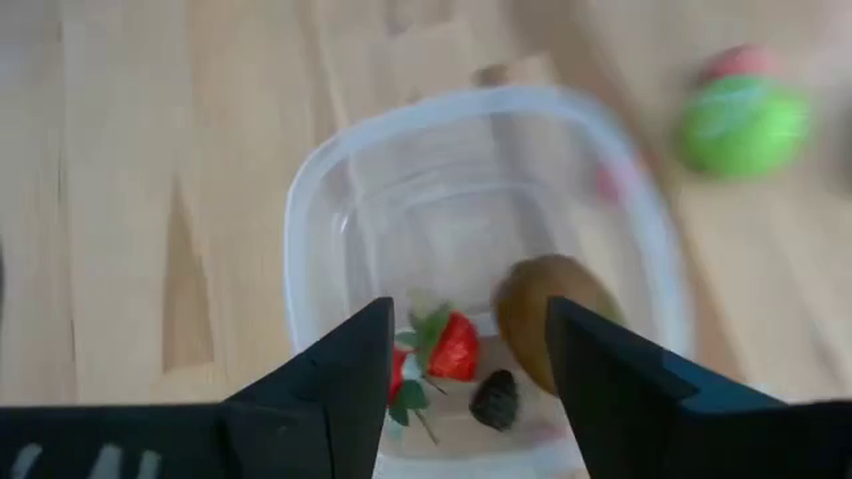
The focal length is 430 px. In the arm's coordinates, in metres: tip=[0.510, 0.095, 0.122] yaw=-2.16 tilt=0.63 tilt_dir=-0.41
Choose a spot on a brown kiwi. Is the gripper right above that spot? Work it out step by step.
Brown kiwi: pixel (551, 274)
Where the gripper would land: (482, 335)
Offset right in the picture ≈ 0.032 m
Offset up in the picture ≈ 0.025 m
Picture right, in the arm's axes = (cos(yaw), sin(yaw)) = (cos(-2.16), sin(-2.16)) = (-0.556, -0.831)
Picture up, in the arm's axes = (-sin(yaw), cos(yaw)) = (0.831, -0.556)
Move = offset right × picture right + offset up × picture up = 0.032 × (-0.556, -0.831) + 0.025 × (0.831, -0.556) = (0.003, -0.040) m
Target = tip + move = (0.510, 0.095) + (0.003, -0.040) = (0.513, 0.055) m
Length of the move = √(0.003² + (-0.040)²) = 0.040 m
Lined up (within 0.02 m)? 0.040 ≥ 0.02, so no
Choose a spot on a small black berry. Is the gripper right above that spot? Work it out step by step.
Small black berry: pixel (495, 397)
Where the gripper would land: (482, 335)
Offset right in the picture ≈ 0.006 m
Offset up in the picture ≈ -0.029 m
Picture right, in the arm's axes = (cos(yaw), sin(yaw)) = (cos(-2.16), sin(-2.16)) = (-0.556, -0.831)
Picture up, in the arm's axes = (-sin(yaw), cos(yaw)) = (0.831, -0.556)
Move = offset right × picture right + offset up × picture up = 0.006 × (-0.556, -0.831) + (-0.029) × (0.831, -0.556) = (-0.027, 0.011) m
Target = tip + move = (0.510, 0.095) + (-0.027, 0.011) = (0.483, 0.106) m
Length of the move = √((-0.027)² + 0.011²) = 0.029 m
Lined up (within 0.02 m)? 0.029 ≥ 0.02, so no
